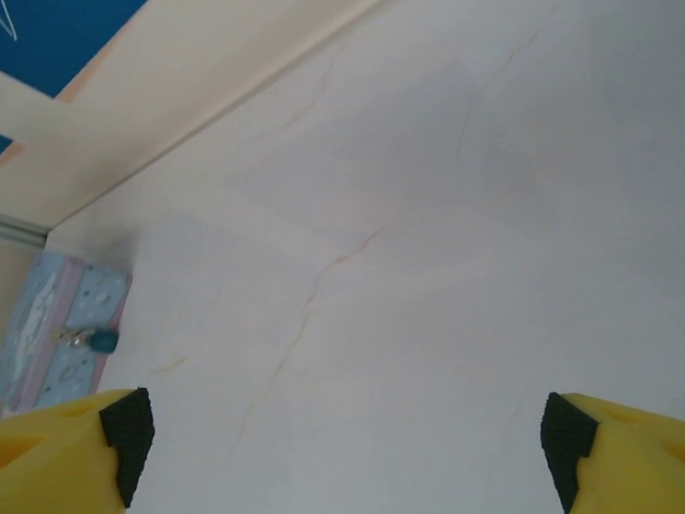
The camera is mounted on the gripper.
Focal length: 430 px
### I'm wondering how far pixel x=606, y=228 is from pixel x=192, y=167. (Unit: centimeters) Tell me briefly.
Pixel x=192, y=167 and pixel x=606, y=228 sit about 45 cm from each other.

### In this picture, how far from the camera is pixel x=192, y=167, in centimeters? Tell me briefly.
Along the camera's viewing axis, pixel x=192, y=167 is 52 cm out.

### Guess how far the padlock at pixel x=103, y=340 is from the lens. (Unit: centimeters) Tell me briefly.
The camera is separated from the padlock at pixel x=103, y=340 by 50 cm.

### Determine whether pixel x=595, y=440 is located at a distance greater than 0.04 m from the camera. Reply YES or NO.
YES

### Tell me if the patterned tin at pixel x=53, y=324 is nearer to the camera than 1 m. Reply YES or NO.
YES

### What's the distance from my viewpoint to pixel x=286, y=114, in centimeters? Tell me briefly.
Pixel x=286, y=114 has a depth from the camera of 44 cm.

